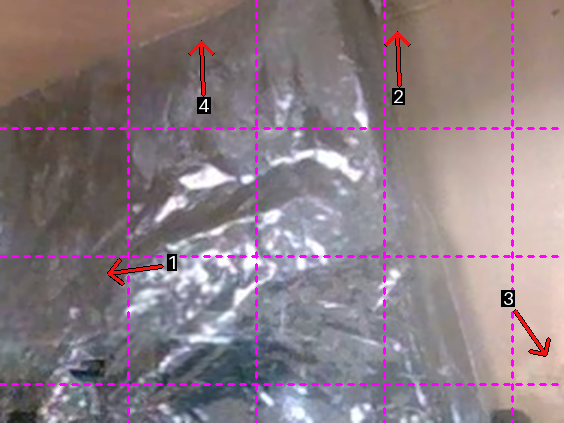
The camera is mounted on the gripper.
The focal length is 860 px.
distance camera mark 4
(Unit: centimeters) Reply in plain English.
The depth of mark 4 is 21.4 centimetres.

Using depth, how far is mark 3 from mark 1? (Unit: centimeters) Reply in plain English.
Mark 1 lies at a distance from mark 3 of about 11.0 centimetres.

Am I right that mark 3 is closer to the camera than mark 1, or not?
yes

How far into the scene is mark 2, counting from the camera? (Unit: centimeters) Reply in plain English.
In this image, the depth of mark 2 is roughly 21.7 centimetres.

